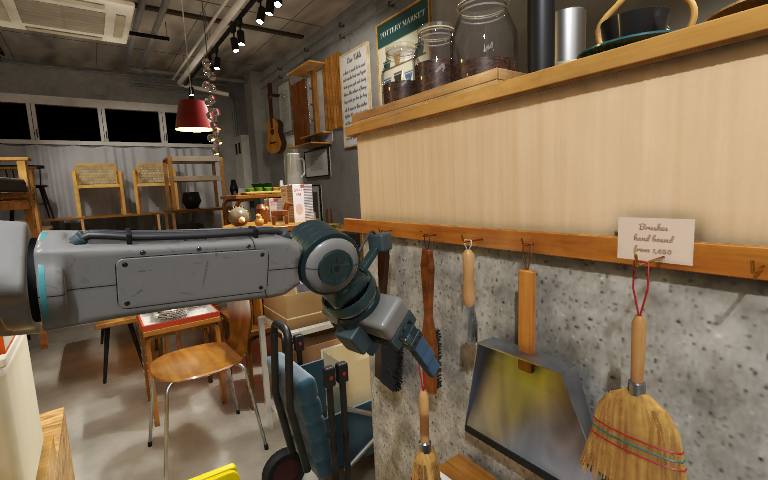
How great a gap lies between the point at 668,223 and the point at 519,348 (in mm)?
343

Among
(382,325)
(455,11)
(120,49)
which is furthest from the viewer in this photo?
(120,49)

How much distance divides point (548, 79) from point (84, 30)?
4369mm

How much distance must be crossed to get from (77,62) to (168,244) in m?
7.216

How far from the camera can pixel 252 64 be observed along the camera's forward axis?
241.88 inches

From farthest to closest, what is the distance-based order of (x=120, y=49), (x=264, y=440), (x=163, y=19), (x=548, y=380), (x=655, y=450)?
(x=120, y=49) > (x=163, y=19) > (x=264, y=440) > (x=548, y=380) > (x=655, y=450)

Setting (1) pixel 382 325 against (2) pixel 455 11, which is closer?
(1) pixel 382 325

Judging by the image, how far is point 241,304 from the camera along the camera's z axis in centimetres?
203.4

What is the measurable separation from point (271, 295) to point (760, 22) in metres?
0.644

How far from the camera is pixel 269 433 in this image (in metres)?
2.055

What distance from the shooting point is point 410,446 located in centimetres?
120.7

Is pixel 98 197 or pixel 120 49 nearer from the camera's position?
pixel 120 49

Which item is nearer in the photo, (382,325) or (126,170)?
(382,325)

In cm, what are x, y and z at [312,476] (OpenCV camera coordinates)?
(-30.5, 100.9, 173.1)

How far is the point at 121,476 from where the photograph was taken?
5.857 ft

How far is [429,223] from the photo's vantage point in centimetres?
102.7

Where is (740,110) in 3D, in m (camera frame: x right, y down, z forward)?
(0.457, -0.166, 0.520)

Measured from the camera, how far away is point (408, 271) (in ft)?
3.680

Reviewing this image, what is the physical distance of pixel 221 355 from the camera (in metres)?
1.934

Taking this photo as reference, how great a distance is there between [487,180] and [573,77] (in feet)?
0.845

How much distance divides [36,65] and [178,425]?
5956mm

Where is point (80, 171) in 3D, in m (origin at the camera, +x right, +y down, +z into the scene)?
(-4.275, -0.965, 5.714)

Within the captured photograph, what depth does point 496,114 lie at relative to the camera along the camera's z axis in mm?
825
